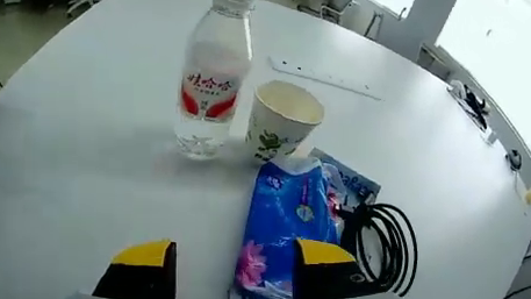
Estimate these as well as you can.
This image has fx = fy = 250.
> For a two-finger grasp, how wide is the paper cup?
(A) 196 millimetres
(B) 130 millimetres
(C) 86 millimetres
(C)
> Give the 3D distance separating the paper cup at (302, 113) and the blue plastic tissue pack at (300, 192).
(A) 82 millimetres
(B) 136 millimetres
(A)
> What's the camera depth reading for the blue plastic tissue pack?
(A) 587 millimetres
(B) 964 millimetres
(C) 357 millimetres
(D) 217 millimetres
(D)
